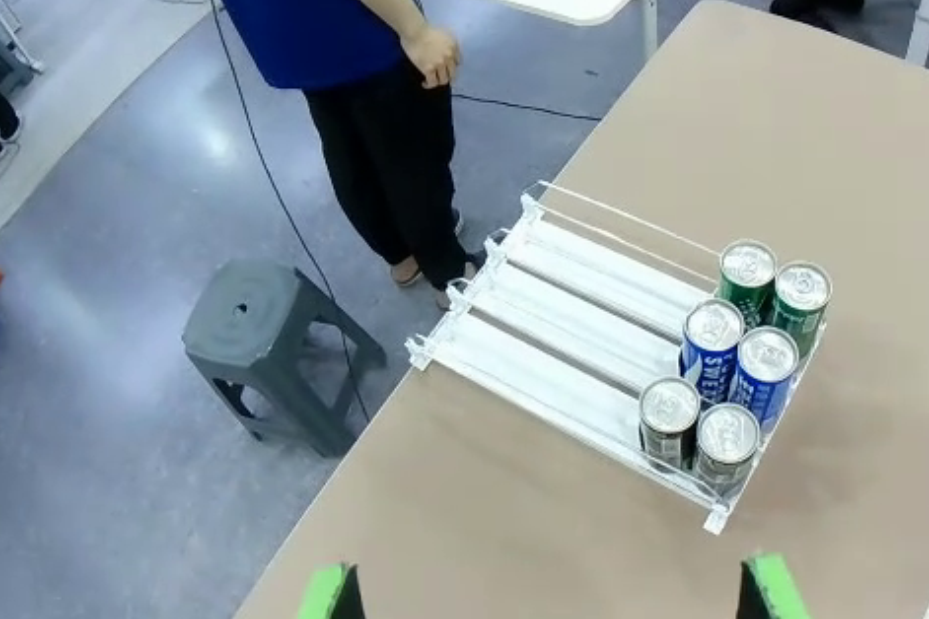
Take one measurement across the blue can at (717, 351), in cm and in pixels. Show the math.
Physical size ≈ 4.7 cm
Opposite edges: (682, 344), (736, 356)
Size in pixels = √((736 - 682)² + (356 - 344)²) = 55 px
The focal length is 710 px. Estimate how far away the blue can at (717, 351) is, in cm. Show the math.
Distance from the camera = focal length · physical size / size in pixels = 710 · 4.7 / 55 = 60.7 cm
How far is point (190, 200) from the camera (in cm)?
226.4
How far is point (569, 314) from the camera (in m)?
0.779
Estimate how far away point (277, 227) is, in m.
2.126
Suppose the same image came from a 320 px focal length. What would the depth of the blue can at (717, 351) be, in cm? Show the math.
Distance from the camera = focal length · physical size / size in pixels = 320 · 4.7 / 55 = 27.3 cm
